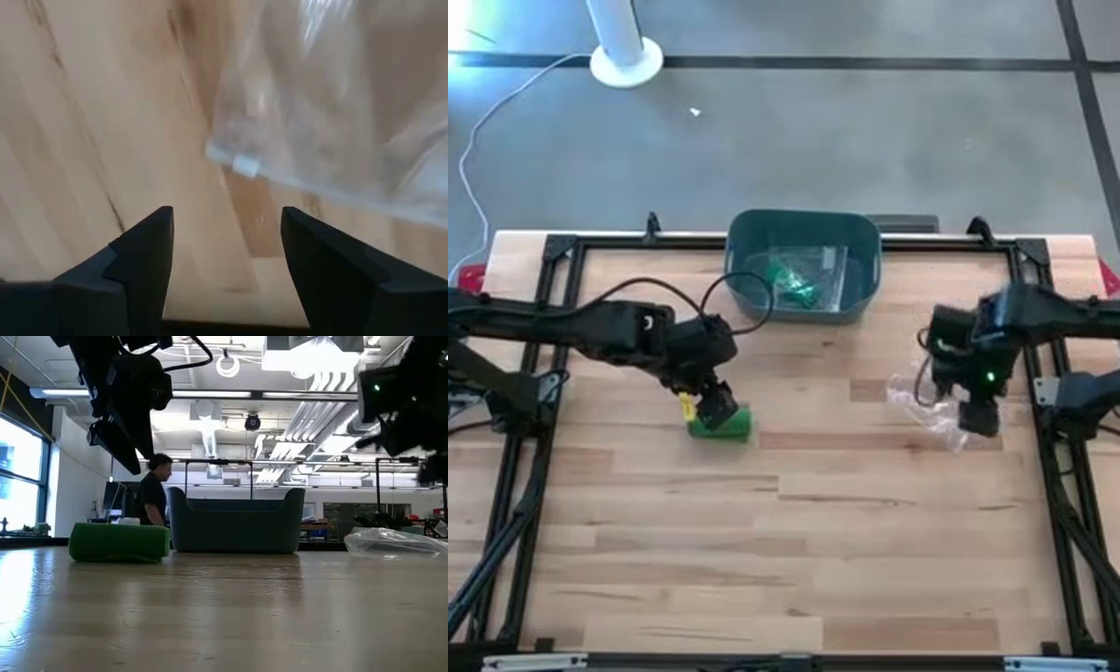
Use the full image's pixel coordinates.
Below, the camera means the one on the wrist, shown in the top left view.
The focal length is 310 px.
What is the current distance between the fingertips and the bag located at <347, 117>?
roughly 3.5 in

